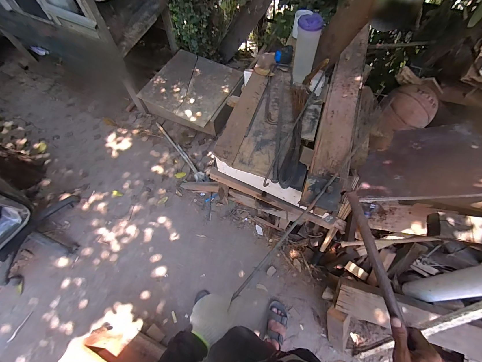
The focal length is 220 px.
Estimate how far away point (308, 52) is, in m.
0.776
